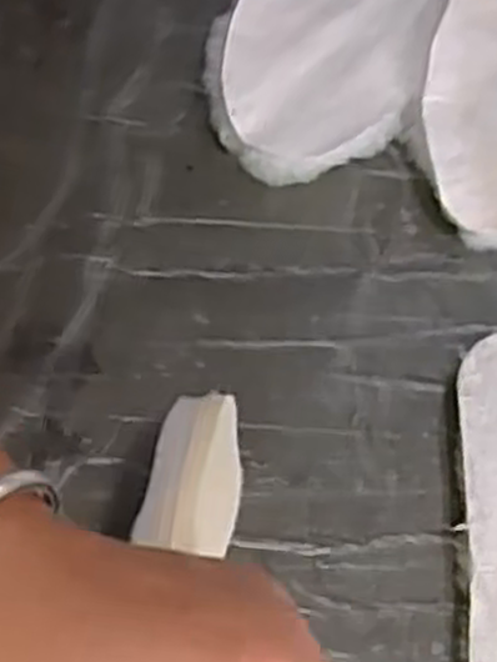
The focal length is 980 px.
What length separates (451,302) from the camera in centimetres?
47.2

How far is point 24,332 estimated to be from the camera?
0.429 m

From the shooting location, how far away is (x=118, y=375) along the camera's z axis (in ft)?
1.408

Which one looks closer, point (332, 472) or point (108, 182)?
point (332, 472)

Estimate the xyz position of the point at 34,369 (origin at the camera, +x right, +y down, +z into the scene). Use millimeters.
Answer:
(-93, 16, 421)

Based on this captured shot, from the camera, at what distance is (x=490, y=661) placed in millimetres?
372

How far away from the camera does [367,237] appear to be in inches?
19.21

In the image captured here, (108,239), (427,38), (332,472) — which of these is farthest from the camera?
(427,38)

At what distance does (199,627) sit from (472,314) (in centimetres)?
28.7

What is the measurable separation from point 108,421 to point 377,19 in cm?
26.0

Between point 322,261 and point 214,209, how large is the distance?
5.7 centimetres

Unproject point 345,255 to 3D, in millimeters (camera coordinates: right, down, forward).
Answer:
(44, -35, 479)

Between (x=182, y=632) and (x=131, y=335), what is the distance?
0.775 feet

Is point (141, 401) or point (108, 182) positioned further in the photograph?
point (108, 182)

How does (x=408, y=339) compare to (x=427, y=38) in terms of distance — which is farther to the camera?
(x=427, y=38)

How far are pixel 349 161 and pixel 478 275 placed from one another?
8.4 centimetres

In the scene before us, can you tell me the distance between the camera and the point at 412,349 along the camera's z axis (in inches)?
17.96

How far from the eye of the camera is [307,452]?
423 millimetres

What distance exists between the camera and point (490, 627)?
1.251 ft

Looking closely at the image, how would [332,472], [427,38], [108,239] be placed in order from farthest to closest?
[427,38] > [108,239] > [332,472]

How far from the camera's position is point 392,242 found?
486 millimetres

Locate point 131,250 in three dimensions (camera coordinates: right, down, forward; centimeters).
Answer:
(-5.5, -3.7, 46.1)

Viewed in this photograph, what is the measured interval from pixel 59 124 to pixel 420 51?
184 millimetres
